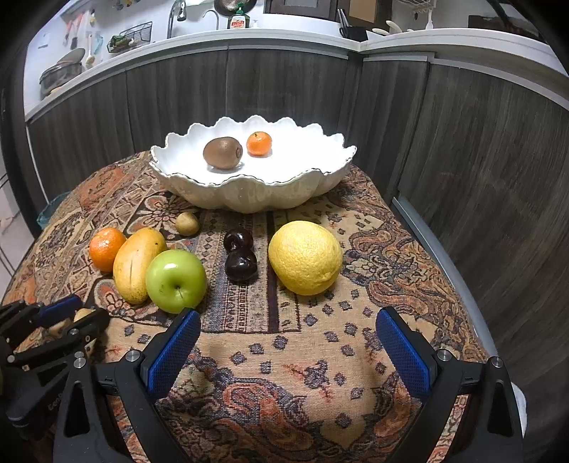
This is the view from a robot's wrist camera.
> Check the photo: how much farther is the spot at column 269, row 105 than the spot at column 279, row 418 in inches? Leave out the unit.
20.9
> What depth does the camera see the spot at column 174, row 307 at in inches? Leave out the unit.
5.3
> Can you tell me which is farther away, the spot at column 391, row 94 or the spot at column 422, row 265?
spot at column 391, row 94
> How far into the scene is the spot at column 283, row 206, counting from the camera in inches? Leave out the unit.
8.9
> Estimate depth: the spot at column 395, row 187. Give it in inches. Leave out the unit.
17.9
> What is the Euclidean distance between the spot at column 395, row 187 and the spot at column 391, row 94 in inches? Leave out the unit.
9.5
